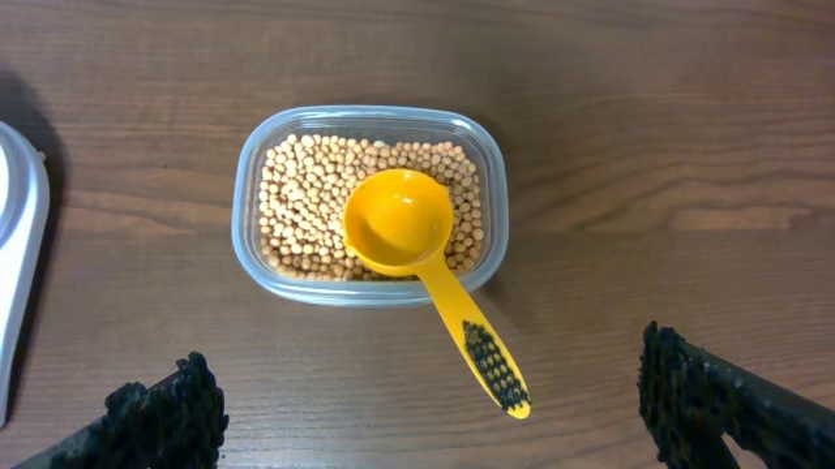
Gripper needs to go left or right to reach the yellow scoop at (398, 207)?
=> left
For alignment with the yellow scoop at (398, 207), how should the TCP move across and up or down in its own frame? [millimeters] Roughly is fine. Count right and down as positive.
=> -11, 27
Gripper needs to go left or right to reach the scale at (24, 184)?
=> left
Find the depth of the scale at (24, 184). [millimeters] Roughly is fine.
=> 281
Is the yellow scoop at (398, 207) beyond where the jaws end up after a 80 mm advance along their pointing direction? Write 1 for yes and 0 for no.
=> 1
